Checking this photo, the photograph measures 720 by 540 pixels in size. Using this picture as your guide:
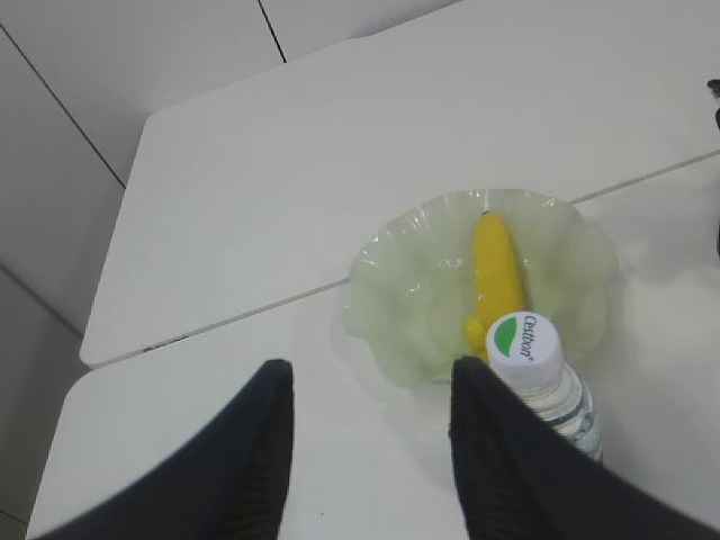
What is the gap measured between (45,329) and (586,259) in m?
1.222

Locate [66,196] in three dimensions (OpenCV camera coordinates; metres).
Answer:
(-0.578, -0.108, 1.093)

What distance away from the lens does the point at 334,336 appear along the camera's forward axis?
525mm

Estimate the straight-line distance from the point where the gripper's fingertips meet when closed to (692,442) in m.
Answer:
0.339

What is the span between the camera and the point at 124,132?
104.3 centimetres

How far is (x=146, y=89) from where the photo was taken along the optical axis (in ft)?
3.293

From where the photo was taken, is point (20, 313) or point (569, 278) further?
point (20, 313)

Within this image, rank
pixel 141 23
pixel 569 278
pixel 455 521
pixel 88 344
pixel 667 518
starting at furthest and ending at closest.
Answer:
pixel 141 23
pixel 88 344
pixel 569 278
pixel 455 521
pixel 667 518

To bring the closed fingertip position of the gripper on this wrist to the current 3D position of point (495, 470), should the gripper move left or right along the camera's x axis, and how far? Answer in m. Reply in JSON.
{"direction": "right", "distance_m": 0.018}

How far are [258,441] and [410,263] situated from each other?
44.3 cm

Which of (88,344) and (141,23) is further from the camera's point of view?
(141,23)

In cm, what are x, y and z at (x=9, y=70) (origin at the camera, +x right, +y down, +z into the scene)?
(-58.1, -29.9, 91.9)

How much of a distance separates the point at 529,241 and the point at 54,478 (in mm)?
481

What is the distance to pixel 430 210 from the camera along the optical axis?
1.745 feet

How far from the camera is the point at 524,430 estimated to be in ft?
0.285

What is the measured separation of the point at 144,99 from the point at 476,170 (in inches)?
26.50

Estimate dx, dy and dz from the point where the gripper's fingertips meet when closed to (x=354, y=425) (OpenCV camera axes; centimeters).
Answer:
(-0.7, 11.0, 32.9)

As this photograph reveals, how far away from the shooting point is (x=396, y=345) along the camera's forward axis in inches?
18.47

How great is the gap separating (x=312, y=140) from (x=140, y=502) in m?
0.766

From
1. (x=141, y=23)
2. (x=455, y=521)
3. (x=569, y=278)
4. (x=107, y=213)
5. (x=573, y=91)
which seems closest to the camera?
(x=455, y=521)

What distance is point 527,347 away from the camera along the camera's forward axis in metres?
0.244

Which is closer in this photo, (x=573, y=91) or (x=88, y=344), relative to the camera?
(x=88, y=344)

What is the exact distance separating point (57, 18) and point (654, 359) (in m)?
0.959

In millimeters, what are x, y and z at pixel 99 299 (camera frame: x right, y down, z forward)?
(-322, 60, 684)

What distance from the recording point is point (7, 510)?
1.096 m

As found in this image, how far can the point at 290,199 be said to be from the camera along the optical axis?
71.5cm

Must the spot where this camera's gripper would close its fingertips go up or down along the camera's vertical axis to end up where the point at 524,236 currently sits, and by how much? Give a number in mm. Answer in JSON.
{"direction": "up", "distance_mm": 45}
